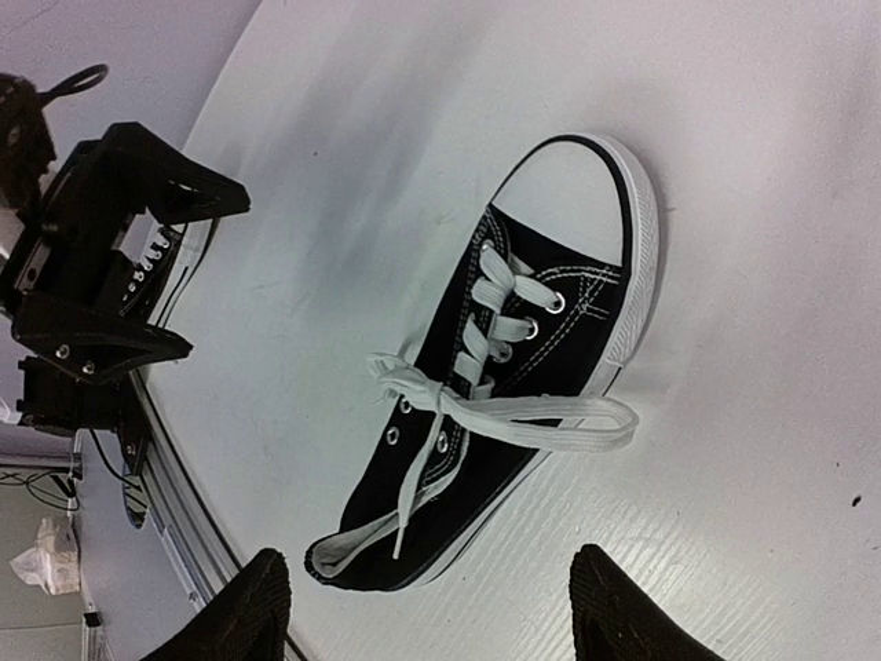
what in-plane offset gets the end effector aligned with the shoe at pixel (543, 313) in the wrist cam view
(in inches) -> Correction is 1.8 in right and 0.3 in up.
Tell me whether the jaws would still fall short of the shoe at pixel (543, 313) once pushed 3 in along their axis. Reply YES or NO. -> YES
